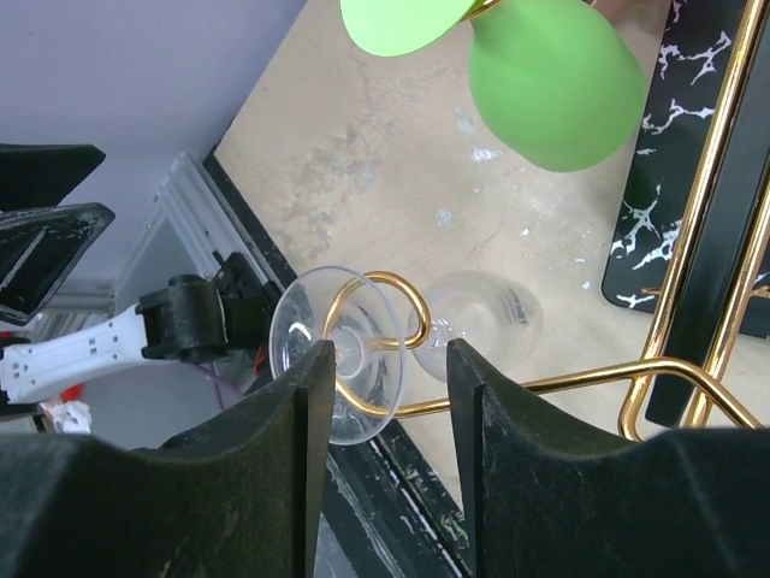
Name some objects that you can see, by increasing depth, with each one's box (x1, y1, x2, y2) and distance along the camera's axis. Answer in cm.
1. clear wine glass: [268, 266, 407, 446], 17.3 cm
2. black marble board: [603, 0, 770, 338], 34.2 cm

